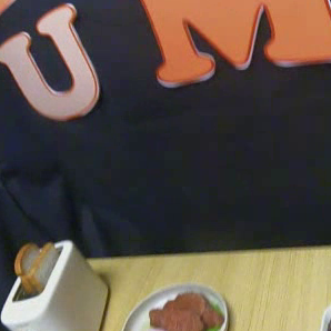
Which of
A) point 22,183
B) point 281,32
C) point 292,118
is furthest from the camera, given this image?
point 22,183

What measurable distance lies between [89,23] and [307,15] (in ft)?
1.288

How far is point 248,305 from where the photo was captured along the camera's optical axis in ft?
1.772

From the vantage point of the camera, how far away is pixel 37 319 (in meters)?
0.510

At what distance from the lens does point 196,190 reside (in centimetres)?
77.8

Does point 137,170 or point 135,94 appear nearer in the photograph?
point 135,94

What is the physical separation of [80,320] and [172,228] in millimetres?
373

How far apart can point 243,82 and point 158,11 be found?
0.209m

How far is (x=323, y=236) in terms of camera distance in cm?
68.5

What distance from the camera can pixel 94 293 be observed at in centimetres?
66.7

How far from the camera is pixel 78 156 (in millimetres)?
890

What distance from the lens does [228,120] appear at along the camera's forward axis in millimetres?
648

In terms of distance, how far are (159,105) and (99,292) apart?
1.422 ft

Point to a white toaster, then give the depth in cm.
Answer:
[56, 315], 53.1 cm

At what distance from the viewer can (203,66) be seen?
0.608 meters

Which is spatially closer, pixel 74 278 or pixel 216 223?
pixel 74 278

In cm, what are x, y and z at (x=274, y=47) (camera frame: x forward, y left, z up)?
(53.0, -15.4, 22.1)

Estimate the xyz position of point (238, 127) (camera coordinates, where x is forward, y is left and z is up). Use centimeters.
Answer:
(64.7, -12.6, 8.2)
